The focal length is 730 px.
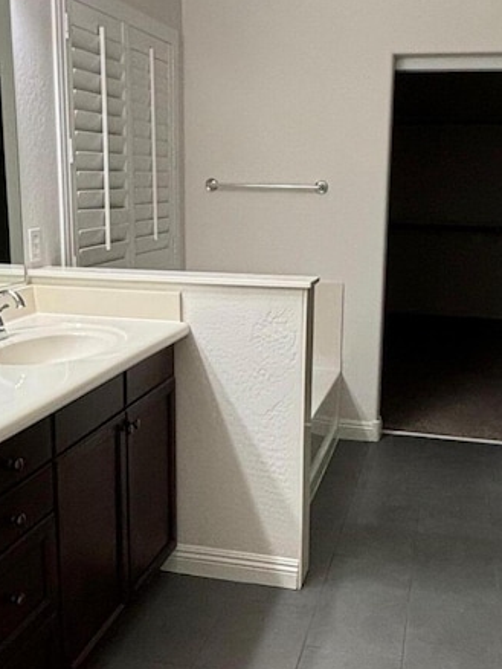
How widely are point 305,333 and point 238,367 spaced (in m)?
0.26

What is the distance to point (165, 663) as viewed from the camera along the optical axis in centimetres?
210

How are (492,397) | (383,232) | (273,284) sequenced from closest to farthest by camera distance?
(273,284), (383,232), (492,397)

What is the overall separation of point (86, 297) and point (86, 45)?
97 centimetres

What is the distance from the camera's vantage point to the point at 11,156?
7.82 ft

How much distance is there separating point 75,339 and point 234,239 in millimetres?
1690

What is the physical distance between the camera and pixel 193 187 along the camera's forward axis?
382 cm

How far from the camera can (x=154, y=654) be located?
2.14m

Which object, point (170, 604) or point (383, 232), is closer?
point (170, 604)

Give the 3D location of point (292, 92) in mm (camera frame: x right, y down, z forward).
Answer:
(206, -1198, 3613)

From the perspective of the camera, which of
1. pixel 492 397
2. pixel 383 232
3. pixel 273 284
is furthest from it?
pixel 492 397

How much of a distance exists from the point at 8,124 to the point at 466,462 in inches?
100

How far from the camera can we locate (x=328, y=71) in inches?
140

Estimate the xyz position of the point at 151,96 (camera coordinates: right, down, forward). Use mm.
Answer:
(-450, -1082, 3342)

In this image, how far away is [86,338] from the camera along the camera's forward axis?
7.45 feet

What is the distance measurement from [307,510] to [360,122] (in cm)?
196

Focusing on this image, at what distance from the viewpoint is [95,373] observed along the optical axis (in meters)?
1.83

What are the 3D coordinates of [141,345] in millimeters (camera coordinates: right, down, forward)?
(-312, 32, 2104)

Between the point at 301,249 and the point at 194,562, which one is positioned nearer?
the point at 194,562

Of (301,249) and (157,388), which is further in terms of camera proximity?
(301,249)

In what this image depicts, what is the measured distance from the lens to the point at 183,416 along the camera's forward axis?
249cm

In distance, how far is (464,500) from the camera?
3.16 meters

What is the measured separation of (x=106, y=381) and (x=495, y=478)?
218 cm
